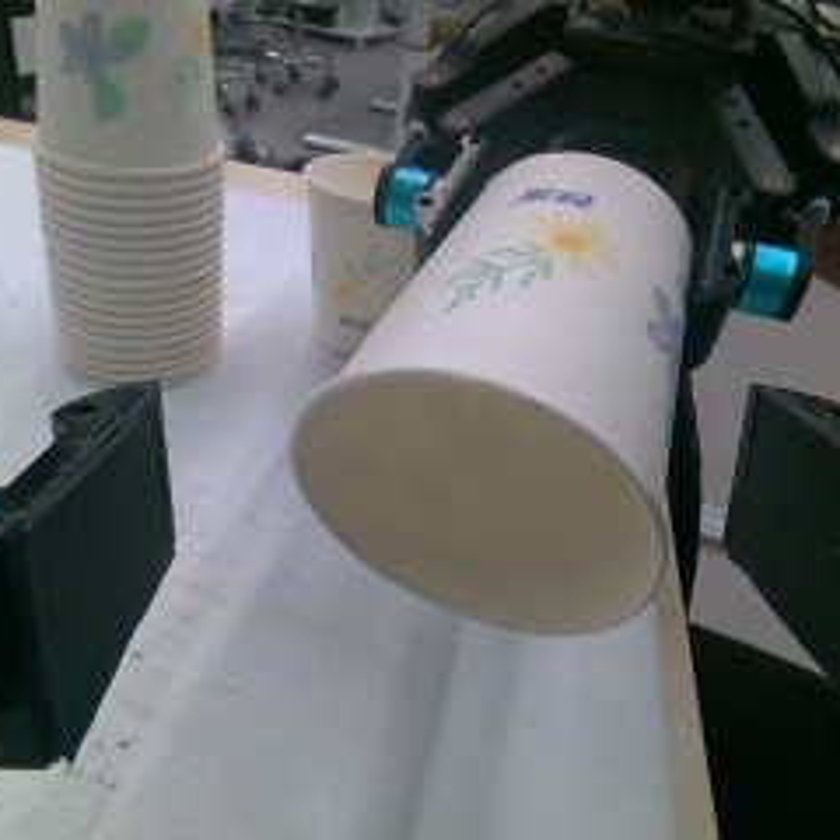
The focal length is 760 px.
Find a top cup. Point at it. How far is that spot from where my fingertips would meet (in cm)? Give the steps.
Where the fingertips would meet: at (446, 469), depth ~ 11.4 cm
Top cup: at (127, 92), depth ~ 26.1 cm
Forward = object depth - fingertip depth = 26.1 - 11.4 = 14.7 cm
Right of the fingertips ~ -9.7 cm
Down from the fingertips ~ -12.0 cm
Straight-line distance = sqrt(forward**2 + right**2 + down**2) = sqrt(14.7**2 + (-9.7)**2 + (-12.0)**2) = 21.3 cm
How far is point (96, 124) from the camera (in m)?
0.265
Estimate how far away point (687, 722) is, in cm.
22.3
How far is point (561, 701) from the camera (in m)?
0.223
